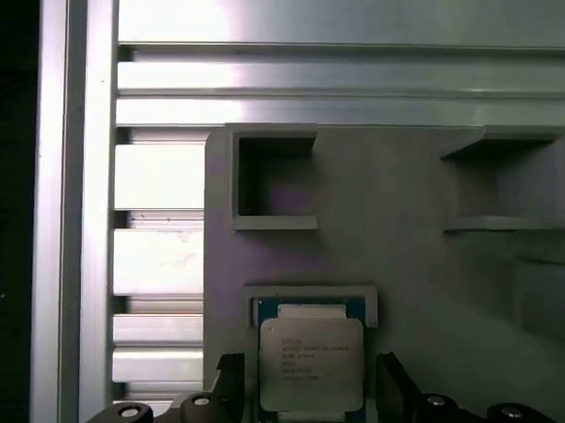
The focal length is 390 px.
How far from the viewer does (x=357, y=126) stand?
0.182 metres

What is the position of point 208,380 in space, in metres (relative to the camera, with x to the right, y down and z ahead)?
(-0.033, 0.076, 0.172)

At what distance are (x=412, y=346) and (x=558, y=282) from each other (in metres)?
0.065

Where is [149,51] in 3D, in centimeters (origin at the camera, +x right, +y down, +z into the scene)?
(-6.4, -7.8, 18.7)

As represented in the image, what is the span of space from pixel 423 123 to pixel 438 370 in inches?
4.54

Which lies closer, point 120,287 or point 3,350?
point 120,287

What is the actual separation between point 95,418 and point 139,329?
8.1 centimetres

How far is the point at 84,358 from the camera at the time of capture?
0.585ft

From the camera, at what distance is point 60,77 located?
0.182 meters

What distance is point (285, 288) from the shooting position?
0.542 feet

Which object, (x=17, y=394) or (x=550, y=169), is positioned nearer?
(x=550, y=169)

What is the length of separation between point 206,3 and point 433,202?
0.144m

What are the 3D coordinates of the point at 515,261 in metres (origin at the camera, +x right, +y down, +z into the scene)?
(0.108, 0.023, 0.176)

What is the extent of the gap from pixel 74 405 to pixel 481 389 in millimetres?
188

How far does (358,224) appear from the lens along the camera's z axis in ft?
0.578

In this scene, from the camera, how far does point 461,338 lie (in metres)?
0.174

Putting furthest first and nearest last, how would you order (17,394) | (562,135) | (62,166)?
(17,394), (62,166), (562,135)

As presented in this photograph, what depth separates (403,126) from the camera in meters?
0.185

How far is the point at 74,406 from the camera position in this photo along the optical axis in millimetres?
178

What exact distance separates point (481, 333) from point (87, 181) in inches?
7.71

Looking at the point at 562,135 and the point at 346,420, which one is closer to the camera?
the point at 562,135

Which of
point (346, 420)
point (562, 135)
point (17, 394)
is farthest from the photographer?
point (17, 394)

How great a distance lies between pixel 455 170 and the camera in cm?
17.7
